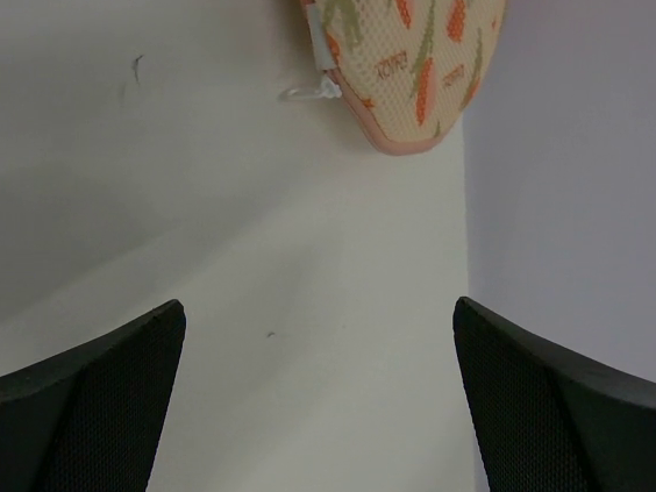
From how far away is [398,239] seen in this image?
294 mm

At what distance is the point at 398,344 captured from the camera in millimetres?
319

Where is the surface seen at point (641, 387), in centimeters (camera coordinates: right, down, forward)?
(5.4, 2.4, 7.8)

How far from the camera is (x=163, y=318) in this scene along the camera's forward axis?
0.429 ft

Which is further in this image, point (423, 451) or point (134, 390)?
point (423, 451)

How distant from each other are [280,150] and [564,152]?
0.194 metres

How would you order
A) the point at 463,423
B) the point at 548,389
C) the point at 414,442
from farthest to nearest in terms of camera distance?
the point at 463,423 > the point at 414,442 > the point at 548,389

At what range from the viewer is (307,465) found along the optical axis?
0.870ft

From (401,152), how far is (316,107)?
4.9 cm

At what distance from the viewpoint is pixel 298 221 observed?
22.3cm

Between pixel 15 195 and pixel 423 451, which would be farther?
pixel 423 451

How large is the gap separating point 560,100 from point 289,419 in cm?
24.8

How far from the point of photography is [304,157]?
0.218 m

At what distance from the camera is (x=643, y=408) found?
0.207 feet

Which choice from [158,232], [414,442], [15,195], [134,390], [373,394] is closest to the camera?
[134,390]

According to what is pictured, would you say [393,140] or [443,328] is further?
[443,328]

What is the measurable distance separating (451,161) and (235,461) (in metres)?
0.240

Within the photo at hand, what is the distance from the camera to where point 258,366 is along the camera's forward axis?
22.0 cm

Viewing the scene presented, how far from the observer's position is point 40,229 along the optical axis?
0.453 feet

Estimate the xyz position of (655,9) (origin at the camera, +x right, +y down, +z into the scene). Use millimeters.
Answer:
(167, -120, 235)

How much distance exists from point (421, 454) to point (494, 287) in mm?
154

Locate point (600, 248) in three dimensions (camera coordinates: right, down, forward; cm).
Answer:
(18.3, 0.2, 30.6)

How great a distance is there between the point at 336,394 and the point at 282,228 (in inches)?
4.62
